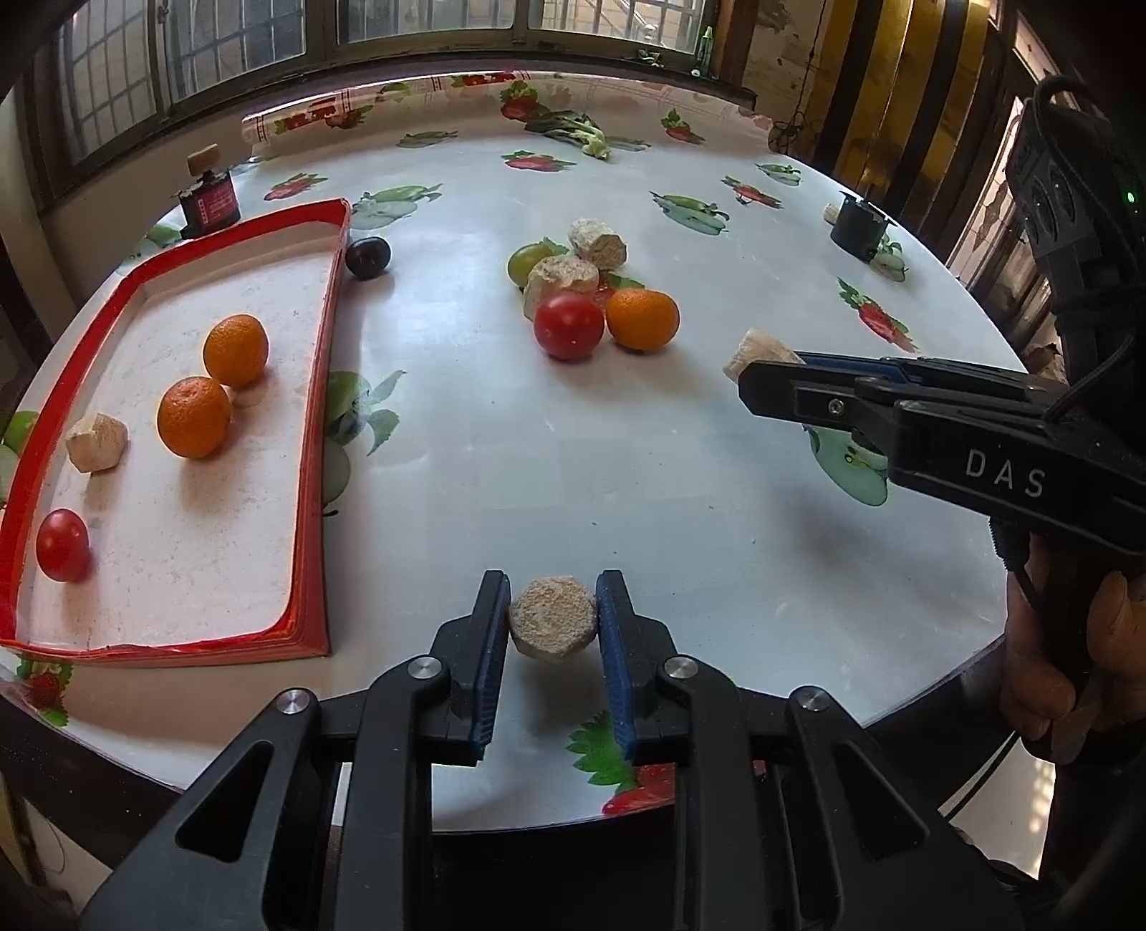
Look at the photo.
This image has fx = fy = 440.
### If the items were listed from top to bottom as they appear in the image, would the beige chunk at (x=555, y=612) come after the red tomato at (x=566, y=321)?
Yes.

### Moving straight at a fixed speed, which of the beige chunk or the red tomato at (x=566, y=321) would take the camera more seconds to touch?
The red tomato.

